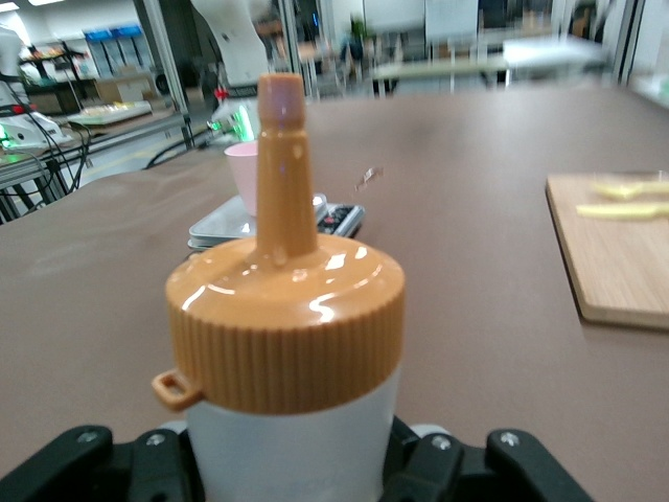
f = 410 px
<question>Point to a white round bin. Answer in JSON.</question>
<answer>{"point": null}</answer>
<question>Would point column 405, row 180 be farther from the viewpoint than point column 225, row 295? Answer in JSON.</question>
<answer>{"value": true}</answer>
